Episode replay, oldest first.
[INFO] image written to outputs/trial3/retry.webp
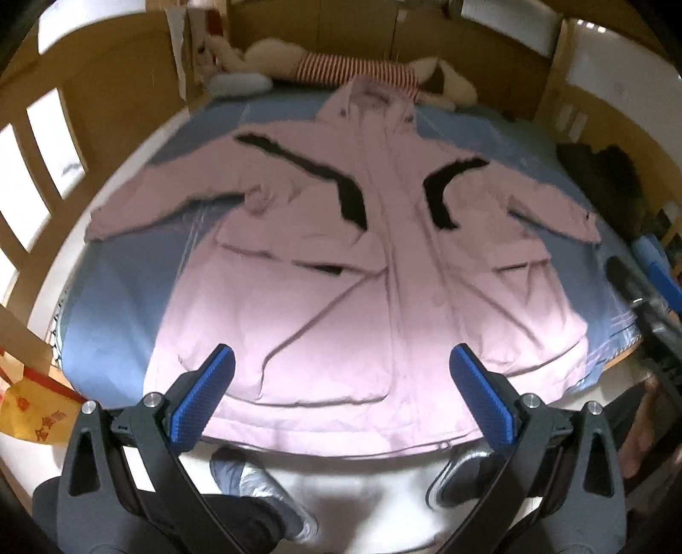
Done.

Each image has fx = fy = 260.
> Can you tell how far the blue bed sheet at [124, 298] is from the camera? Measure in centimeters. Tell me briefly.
About 28.7 centimeters.
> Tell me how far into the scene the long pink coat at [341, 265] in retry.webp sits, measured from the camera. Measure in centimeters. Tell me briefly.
Close to 29.2 centimeters.
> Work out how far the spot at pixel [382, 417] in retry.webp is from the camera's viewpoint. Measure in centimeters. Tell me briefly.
Somewhere near 23.1 centimeters.
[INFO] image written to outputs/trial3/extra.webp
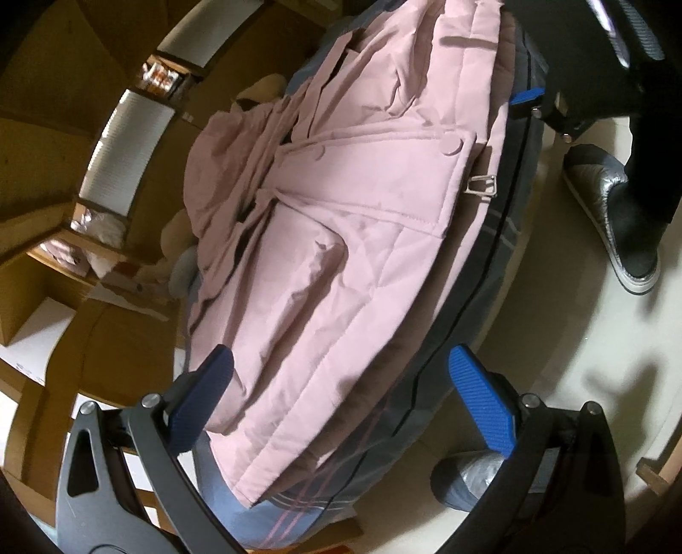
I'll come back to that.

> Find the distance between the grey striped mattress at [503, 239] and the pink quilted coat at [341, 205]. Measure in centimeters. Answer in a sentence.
They're about 11.7 centimeters apart.
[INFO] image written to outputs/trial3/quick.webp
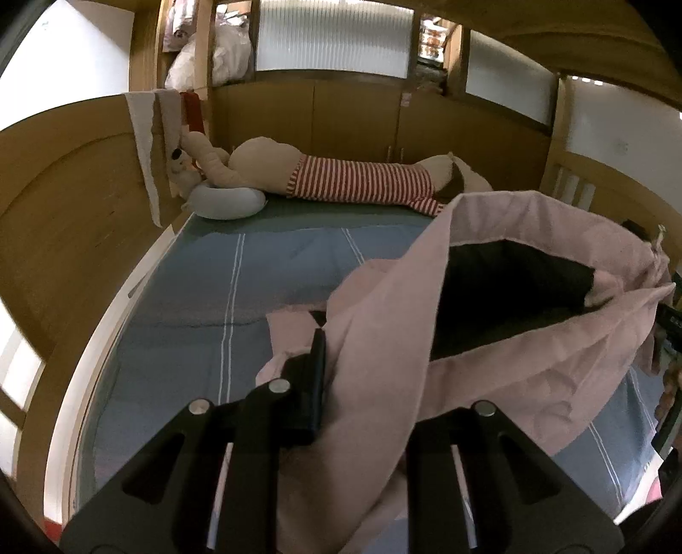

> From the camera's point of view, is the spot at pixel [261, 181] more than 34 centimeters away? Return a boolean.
True
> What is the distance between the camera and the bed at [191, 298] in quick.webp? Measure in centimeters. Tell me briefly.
Close to 48.7 centimeters.
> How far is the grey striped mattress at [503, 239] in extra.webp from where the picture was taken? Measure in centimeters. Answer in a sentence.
The camera is 15.4 centimeters from the grey striped mattress at [503, 239] in extra.webp.
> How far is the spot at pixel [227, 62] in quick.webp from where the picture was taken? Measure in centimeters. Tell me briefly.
Somewhere near 73.9 centimeters.
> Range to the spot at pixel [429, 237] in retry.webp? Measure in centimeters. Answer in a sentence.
The depth is 36.2 centimeters.
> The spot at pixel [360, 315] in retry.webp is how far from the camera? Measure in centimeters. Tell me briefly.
Approximately 27.7 centimeters.
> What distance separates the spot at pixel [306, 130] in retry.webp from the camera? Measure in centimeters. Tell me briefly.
Approximately 53.8 centimeters.
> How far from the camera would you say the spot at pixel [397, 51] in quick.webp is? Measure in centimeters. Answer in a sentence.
I'd say 87.2 centimeters.
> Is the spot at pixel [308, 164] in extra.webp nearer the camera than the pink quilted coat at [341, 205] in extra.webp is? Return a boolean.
False
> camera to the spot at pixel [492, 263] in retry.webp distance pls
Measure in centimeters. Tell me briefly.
Somewhere near 30.5 centimeters.
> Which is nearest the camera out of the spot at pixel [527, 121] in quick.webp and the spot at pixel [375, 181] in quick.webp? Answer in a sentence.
It's the spot at pixel [375, 181] in quick.webp.
